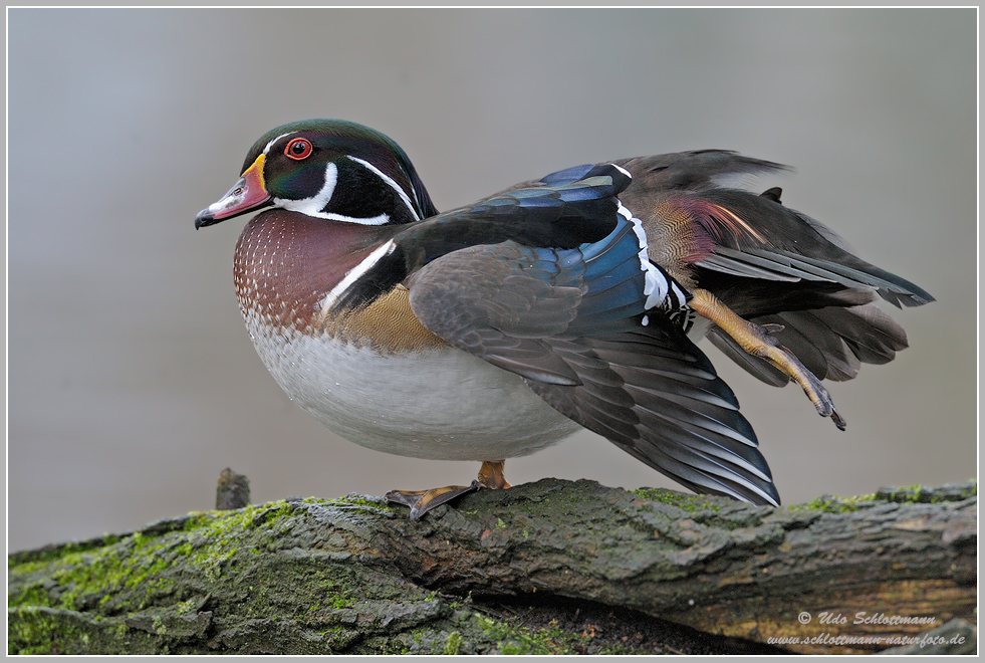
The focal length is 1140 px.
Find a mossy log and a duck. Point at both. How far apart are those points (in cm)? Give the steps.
Mossy log: at (507, 578), depth ≈ 58.4 cm
Duck: at (546, 305), depth ≈ 53.1 cm
Offset across the image ≈ 14.0 cm
Depth offset = 58.4 - 53.1 = 5.3 cm
Total distance = sqrt(offset across the image^2 + depth offset^2) = sqrt(14.0^2 + 5.3^2) = 15.0 cm
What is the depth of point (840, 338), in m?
0.663
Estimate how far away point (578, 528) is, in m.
0.566
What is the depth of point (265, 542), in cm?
64.0
